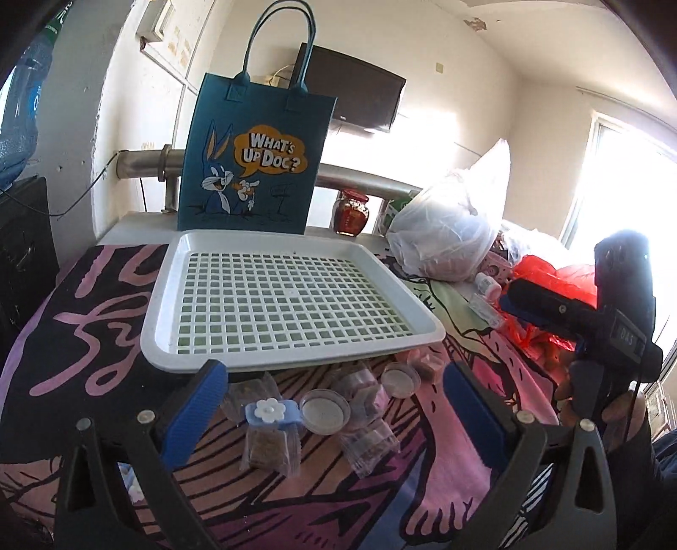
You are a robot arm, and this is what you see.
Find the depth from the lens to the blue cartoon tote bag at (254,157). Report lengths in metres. roughly 0.420 meters
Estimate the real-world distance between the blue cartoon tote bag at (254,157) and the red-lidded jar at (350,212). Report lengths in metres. roughly 0.251 meters
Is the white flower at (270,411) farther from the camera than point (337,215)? no
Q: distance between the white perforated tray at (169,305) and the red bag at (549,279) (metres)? roughly 0.505 meters
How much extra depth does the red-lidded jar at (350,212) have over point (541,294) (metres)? roughly 0.456 meters
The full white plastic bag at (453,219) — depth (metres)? roughly 0.477 meters
